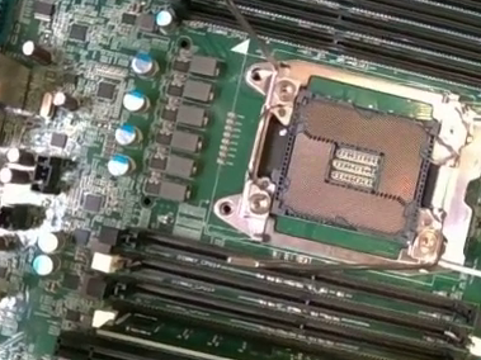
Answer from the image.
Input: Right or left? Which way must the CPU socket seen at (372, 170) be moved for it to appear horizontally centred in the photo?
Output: left
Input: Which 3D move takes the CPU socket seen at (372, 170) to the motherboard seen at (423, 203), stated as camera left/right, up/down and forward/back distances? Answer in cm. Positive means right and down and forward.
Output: 2.1, 1.4, -0.1
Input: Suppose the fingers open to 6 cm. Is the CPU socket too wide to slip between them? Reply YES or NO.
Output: YES
